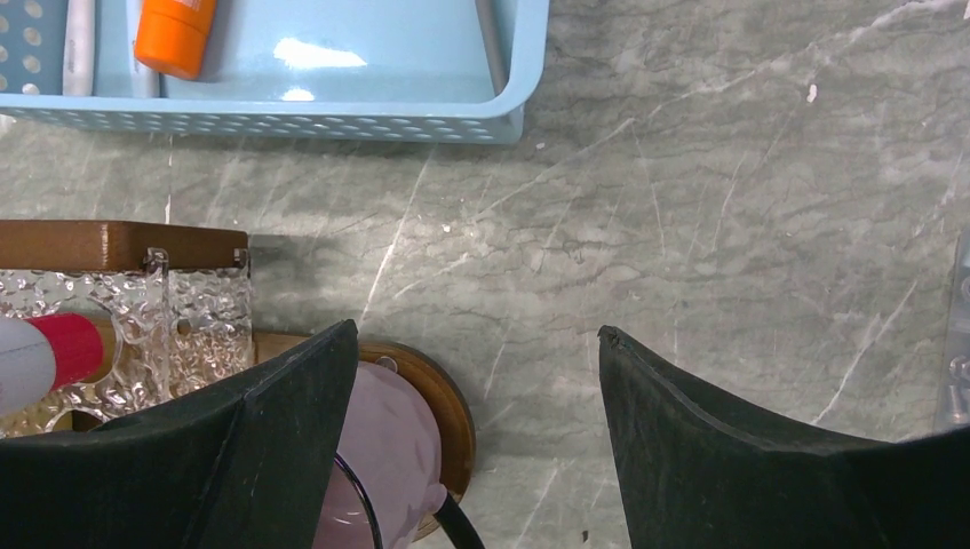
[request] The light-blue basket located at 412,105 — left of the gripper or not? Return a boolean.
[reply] true
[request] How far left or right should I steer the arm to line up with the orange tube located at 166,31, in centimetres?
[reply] 16.0 cm left
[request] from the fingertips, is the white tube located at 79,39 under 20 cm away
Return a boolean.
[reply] false
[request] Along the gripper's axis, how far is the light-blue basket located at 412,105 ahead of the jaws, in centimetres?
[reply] 7.6 cm
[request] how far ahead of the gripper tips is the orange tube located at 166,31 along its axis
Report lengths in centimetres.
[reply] 16.9 cm
